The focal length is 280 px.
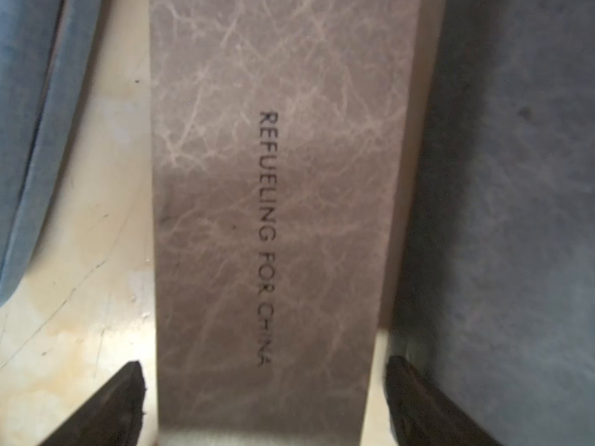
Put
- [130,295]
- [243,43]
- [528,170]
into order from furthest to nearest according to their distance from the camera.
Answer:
[130,295] > [528,170] > [243,43]

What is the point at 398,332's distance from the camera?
11.5cm

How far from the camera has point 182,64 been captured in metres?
0.065

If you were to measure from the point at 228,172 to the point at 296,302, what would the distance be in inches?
1.42

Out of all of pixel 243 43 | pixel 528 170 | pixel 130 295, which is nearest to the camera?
pixel 243 43

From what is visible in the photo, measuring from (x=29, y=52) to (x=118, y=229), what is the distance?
0.196 feet

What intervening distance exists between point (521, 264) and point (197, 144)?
9.9 cm

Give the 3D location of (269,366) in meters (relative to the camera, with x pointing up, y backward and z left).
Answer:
(-0.037, -0.075, 0.008)

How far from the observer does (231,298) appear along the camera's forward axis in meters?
0.071

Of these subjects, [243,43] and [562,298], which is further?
[562,298]

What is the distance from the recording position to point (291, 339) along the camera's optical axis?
0.245 feet

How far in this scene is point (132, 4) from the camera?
0.298ft

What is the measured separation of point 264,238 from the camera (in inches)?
2.77

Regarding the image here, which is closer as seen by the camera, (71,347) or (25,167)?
(25,167)

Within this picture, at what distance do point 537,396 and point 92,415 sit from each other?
13.3cm

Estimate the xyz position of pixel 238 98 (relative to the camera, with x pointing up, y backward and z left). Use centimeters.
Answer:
(2.9, -6.8, 1.5)

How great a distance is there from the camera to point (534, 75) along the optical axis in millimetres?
83

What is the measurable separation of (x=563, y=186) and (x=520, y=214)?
0.014 meters

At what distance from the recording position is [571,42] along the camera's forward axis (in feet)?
0.275

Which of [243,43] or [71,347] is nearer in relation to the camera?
[243,43]

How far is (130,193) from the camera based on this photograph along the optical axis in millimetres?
102

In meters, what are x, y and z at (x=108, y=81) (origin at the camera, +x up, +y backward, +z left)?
(0.049, -0.094, 0.070)
